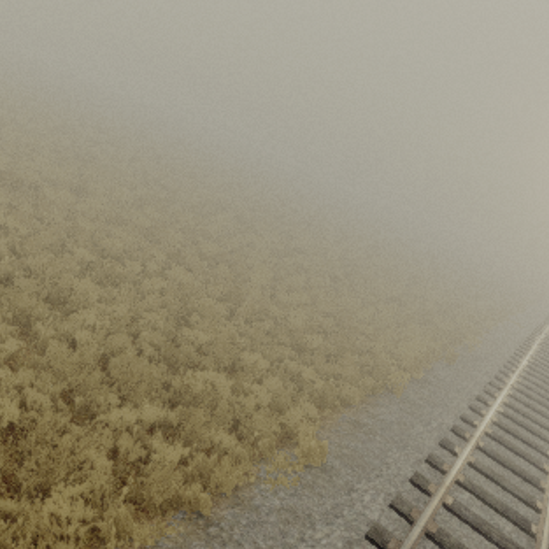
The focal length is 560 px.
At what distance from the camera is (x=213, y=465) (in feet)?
27.8

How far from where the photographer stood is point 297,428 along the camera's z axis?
10.2 m

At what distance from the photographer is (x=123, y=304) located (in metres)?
11.6

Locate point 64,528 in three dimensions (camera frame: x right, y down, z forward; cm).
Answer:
(-221, 257, 624)

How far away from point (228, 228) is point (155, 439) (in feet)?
50.8

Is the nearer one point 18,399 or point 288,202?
point 18,399

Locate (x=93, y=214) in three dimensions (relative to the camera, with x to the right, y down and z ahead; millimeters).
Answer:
(-5475, -1859, 16592)

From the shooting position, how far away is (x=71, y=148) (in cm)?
2555

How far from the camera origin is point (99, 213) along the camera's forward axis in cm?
1731

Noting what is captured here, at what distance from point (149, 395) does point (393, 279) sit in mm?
20152

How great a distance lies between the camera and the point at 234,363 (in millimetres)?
12403

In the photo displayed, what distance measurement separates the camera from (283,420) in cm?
1069

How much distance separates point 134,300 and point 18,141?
12609mm

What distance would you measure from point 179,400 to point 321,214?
32.1 metres

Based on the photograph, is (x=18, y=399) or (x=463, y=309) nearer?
(x=18, y=399)

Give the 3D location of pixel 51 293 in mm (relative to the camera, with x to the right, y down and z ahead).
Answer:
(-4477, 326, 11223)

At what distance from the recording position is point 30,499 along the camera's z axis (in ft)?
22.2

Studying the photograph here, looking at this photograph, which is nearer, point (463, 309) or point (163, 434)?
point (163, 434)

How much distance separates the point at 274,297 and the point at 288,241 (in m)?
8.48

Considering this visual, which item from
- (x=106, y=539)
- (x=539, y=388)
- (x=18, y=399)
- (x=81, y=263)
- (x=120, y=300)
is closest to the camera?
(x=106, y=539)

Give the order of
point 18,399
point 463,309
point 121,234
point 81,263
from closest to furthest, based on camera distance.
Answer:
point 18,399 < point 81,263 < point 121,234 < point 463,309

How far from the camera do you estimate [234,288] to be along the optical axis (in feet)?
51.8

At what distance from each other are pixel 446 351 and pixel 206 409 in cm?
1276
